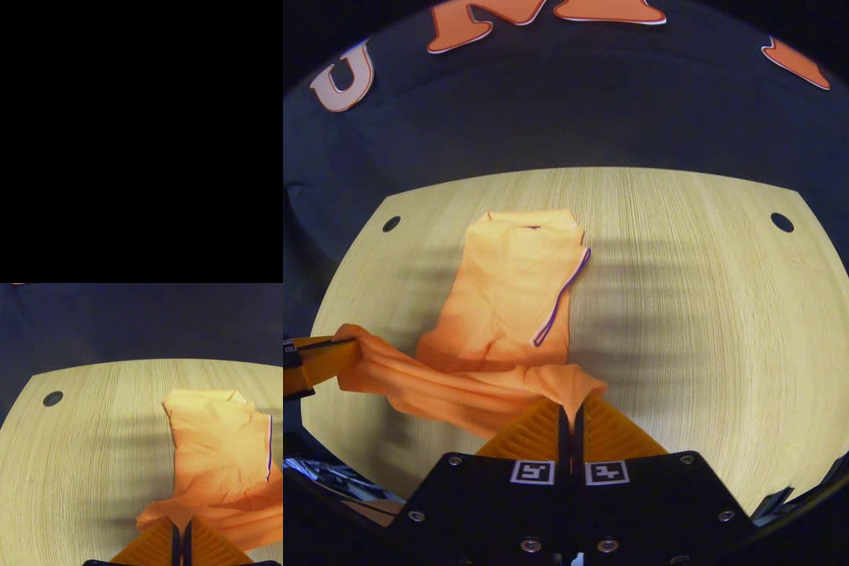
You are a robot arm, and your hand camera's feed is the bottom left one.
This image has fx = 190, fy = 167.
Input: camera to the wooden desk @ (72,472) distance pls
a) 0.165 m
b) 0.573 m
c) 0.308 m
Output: c
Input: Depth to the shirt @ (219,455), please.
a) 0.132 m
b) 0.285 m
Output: b
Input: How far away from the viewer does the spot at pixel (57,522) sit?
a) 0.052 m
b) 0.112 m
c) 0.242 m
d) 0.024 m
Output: c
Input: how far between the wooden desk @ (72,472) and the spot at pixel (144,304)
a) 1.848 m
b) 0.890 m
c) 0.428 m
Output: c
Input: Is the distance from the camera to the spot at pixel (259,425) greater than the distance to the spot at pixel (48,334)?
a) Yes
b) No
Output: b
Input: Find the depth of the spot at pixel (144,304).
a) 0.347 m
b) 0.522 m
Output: a
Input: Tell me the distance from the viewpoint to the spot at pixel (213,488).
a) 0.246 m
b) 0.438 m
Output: a
